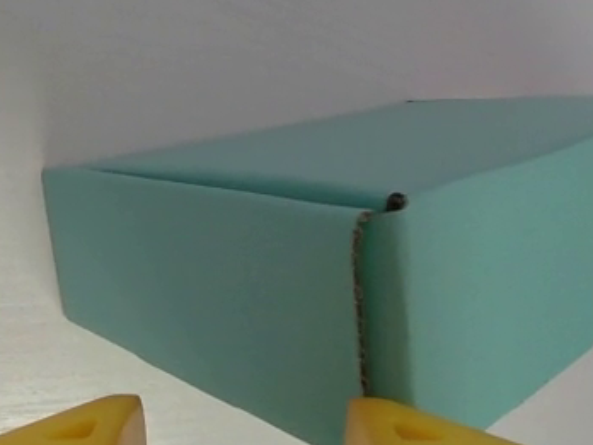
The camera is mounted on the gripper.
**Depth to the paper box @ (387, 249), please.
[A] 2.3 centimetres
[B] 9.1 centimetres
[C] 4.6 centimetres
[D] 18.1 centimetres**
[B]

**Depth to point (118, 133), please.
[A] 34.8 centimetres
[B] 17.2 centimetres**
[B]

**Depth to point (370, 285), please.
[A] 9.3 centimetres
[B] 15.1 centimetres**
[A]

